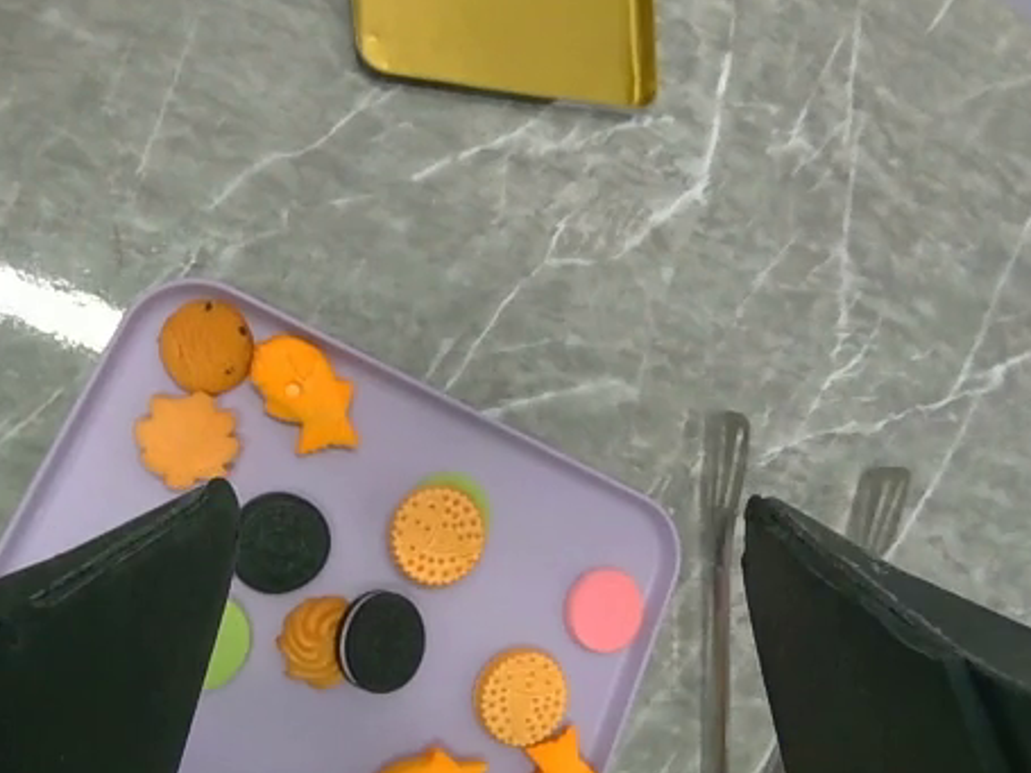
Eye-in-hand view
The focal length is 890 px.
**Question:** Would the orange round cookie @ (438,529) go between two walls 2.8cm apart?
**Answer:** No.

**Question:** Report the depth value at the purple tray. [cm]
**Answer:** 40.6

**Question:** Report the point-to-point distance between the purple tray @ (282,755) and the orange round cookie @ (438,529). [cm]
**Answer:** 12.5

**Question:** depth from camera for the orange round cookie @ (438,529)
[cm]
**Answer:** 42.7

